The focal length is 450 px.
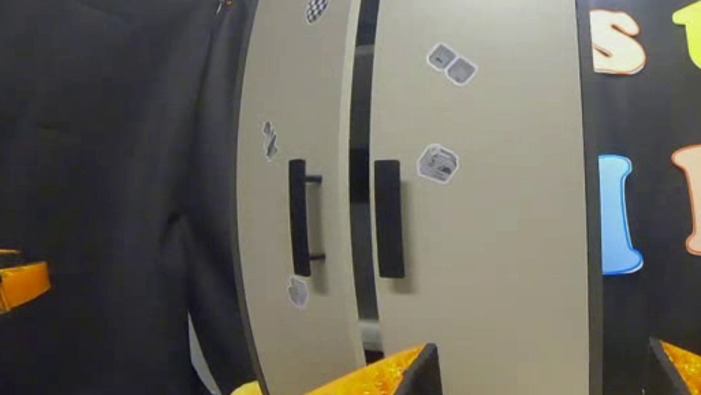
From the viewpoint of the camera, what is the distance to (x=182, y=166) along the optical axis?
1.359 meters

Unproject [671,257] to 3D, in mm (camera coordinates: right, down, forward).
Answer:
(720, 179, 799)

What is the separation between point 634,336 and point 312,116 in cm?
89.2

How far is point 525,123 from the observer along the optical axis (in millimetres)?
439

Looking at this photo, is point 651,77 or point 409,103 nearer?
point 409,103

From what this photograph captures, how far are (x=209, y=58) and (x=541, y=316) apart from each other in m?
1.400

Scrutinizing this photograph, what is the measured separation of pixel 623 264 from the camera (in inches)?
30.90

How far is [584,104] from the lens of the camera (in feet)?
1.357

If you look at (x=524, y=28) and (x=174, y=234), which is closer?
(x=524, y=28)

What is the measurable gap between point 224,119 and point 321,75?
2.986 ft

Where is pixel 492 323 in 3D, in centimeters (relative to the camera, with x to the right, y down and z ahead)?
(15.1, 16.5, 46.2)

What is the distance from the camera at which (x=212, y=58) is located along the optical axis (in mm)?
1421

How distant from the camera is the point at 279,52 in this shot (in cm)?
61.5

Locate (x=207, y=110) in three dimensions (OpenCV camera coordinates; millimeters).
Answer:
(-503, -302, 1392)

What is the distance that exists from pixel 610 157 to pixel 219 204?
3.654 feet

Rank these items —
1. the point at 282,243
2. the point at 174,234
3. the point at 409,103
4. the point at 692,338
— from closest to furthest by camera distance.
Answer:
1. the point at 409,103
2. the point at 282,243
3. the point at 692,338
4. the point at 174,234

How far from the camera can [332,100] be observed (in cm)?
53.0

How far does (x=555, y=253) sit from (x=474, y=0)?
354 mm

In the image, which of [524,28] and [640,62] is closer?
[524,28]

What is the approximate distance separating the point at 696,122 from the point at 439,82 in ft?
2.622

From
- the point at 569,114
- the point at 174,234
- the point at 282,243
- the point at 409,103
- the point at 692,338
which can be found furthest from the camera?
the point at 174,234

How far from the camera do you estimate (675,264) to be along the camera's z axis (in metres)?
0.795

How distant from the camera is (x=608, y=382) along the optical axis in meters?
0.836
